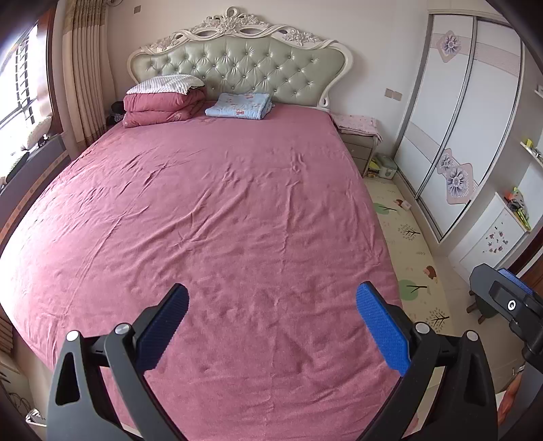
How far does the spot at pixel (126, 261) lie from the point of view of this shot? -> 51.5 cm
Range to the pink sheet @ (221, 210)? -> 69.5 cm
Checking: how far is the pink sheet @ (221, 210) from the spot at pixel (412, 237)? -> 150.6 cm
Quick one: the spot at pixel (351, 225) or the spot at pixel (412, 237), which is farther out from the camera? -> the spot at pixel (412, 237)
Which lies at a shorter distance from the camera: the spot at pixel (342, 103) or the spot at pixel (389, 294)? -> the spot at pixel (389, 294)
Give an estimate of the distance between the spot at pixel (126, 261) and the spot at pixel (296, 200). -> 62.3 cm
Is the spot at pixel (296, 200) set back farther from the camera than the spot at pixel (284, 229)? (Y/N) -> Y
